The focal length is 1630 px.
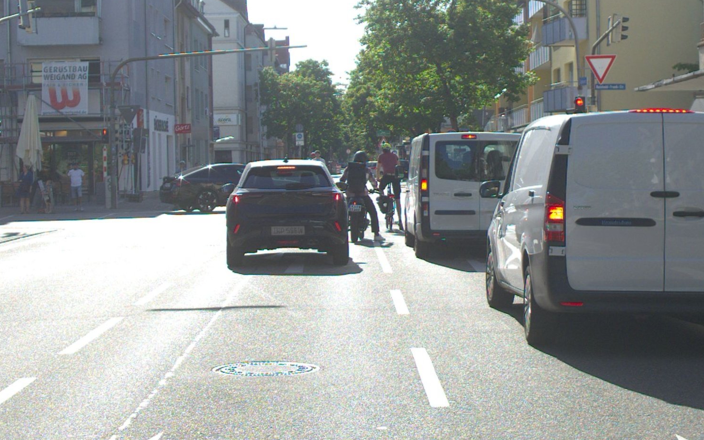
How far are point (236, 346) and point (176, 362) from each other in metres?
0.87

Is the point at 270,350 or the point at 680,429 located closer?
the point at 680,429

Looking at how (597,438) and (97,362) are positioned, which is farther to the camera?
(97,362)

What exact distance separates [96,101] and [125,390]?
5315 centimetres

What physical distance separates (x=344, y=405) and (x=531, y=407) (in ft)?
3.74

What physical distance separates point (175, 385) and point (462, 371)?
2126 mm

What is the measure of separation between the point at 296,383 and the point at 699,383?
2.75 metres

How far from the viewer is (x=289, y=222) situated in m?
22.9

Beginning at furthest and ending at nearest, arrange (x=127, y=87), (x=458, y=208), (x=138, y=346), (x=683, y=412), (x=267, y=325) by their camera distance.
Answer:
(x=127, y=87) → (x=458, y=208) → (x=267, y=325) → (x=138, y=346) → (x=683, y=412)

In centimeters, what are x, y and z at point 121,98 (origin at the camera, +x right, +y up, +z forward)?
(-929, 486, 6528)

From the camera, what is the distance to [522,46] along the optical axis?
74957mm

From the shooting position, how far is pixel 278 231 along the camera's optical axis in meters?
23.0

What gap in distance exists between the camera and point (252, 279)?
20613mm

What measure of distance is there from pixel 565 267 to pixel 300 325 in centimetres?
334

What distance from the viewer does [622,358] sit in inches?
491

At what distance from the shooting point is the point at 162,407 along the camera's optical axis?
9.92 metres

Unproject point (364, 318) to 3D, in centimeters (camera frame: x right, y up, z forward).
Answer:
(12, -92, 1544)

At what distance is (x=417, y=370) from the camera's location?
37.7ft

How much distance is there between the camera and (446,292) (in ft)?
60.7

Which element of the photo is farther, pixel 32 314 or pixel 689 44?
pixel 689 44

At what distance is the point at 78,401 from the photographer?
33.6 feet

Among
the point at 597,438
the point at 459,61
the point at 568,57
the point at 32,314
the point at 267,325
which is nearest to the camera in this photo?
the point at 597,438

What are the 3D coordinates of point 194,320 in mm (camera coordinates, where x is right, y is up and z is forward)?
(-1516, -954, 15625)
